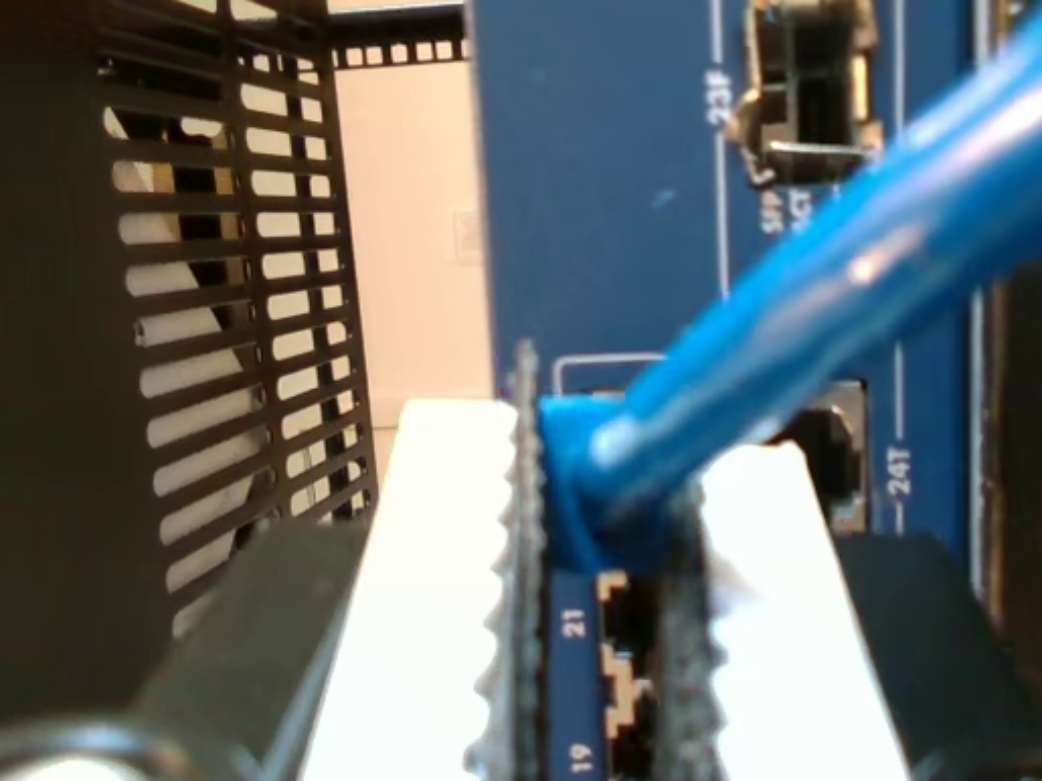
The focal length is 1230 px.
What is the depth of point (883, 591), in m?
0.086
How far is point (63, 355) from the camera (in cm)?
30.9
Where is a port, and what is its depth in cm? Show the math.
Position in the image: (808, 130)
Opposite edges: (745, 94), (871, 94)
Span in pixels = 871 − 745 = 126 px
Physical span ≈ 1.1 cm
Distance from the camera = focal length × physical span ÷ span in pixels = 1230 × 1.1 ÷ 126 = 10.7 cm
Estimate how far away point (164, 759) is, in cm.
6.2
